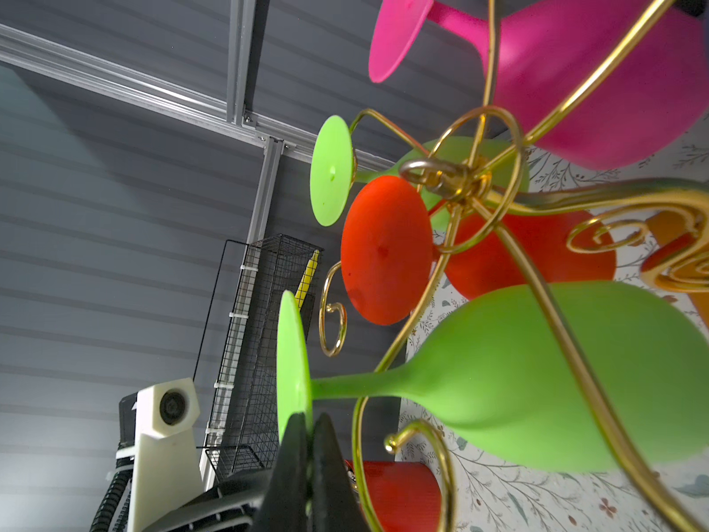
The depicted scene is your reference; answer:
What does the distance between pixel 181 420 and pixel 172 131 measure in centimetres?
56.6

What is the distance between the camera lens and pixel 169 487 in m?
0.173

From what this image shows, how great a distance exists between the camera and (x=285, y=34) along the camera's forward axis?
0.417 m

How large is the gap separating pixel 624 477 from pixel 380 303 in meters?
0.351

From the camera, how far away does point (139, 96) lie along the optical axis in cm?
51.8

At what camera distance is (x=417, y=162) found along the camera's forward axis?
12.1 centimetres

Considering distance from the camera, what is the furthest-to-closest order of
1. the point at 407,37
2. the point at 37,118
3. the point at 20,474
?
the point at 37,118, the point at 20,474, the point at 407,37

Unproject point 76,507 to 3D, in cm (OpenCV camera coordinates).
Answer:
(-46.3, 37.8, 44.1)

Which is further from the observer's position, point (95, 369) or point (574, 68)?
point (95, 369)

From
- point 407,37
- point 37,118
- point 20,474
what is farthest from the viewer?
point 37,118

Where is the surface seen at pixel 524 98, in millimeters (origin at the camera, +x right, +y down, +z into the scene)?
(95, -89, 184)

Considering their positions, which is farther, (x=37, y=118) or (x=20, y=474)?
(x=37, y=118)

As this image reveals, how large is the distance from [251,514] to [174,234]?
1.738 ft

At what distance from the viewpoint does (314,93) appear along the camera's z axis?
524mm

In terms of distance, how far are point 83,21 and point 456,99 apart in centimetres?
60.6

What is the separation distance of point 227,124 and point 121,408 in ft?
1.791

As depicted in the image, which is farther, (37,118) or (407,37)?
(37,118)

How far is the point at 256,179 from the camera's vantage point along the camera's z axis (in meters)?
0.620

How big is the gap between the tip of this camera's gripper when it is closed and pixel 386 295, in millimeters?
77

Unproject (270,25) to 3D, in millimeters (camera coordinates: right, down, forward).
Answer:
(-121, -318, 404)

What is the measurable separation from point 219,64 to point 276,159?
0.622 feet

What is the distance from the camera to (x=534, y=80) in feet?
0.566

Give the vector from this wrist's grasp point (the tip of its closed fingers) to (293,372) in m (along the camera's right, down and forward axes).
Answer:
(-0.011, -0.011, 0.016)

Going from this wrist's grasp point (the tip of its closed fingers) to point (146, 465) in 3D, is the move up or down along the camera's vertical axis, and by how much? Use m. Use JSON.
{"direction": "down", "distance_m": 0.065}

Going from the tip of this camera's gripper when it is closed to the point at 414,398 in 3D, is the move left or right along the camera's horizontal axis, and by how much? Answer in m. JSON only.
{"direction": "right", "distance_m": 0.034}

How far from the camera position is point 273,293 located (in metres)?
0.594

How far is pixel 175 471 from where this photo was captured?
7.13 inches
